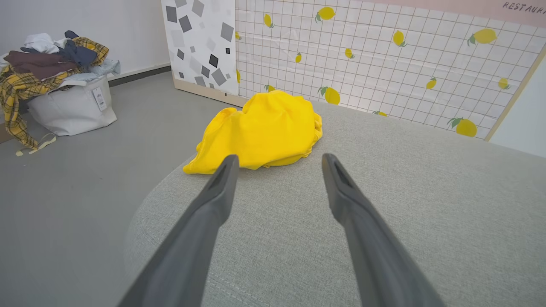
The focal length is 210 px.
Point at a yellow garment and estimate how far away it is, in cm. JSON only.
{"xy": [270, 132], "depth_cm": 29.2}
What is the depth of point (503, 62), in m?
0.694
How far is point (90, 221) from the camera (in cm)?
62.4
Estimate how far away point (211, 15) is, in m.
1.069
